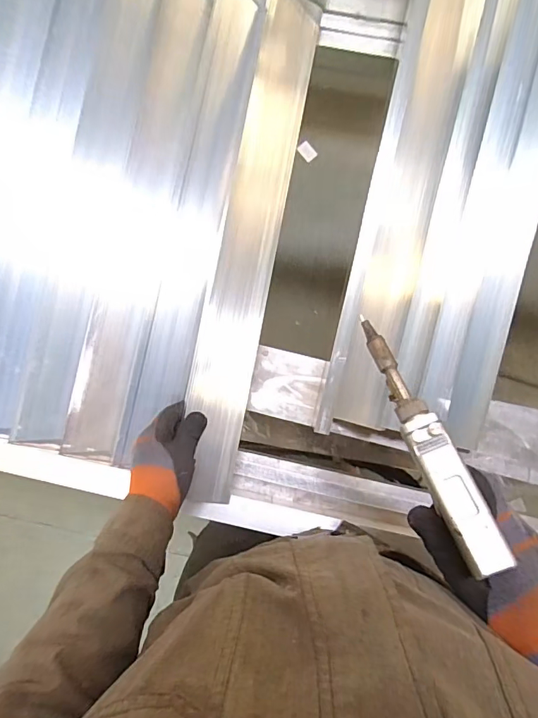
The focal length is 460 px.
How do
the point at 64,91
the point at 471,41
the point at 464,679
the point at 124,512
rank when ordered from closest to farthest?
the point at 464,679, the point at 124,512, the point at 471,41, the point at 64,91

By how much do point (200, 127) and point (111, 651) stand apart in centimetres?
65.9

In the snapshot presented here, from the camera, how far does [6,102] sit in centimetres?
67.6

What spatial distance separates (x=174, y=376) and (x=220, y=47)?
1.528 feet

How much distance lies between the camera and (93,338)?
2.113ft

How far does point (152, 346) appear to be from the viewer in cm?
64.0

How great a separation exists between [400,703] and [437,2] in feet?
2.512

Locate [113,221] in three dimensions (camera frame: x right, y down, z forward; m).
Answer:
(-0.219, -0.190, 0.664)

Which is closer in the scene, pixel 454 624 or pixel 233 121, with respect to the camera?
pixel 454 624

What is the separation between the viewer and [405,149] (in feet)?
2.114

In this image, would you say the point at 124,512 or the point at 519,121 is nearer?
the point at 124,512

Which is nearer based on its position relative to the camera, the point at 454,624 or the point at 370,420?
the point at 454,624

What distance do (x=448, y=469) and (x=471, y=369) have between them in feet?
0.991

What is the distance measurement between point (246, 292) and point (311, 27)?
0.393 meters

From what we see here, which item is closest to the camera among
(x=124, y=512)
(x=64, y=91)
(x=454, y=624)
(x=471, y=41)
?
(x=454, y=624)

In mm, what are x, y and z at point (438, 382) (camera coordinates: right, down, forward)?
(223, 34, 613)

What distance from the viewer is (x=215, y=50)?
2.264ft

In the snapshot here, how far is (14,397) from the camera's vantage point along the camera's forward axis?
64.5 centimetres

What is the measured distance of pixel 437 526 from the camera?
1.271 ft

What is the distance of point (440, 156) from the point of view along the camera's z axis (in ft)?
2.030

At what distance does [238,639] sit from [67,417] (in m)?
0.443

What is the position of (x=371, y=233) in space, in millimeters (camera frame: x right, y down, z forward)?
(126, -152, 593)

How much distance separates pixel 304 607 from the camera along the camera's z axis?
28.6 cm
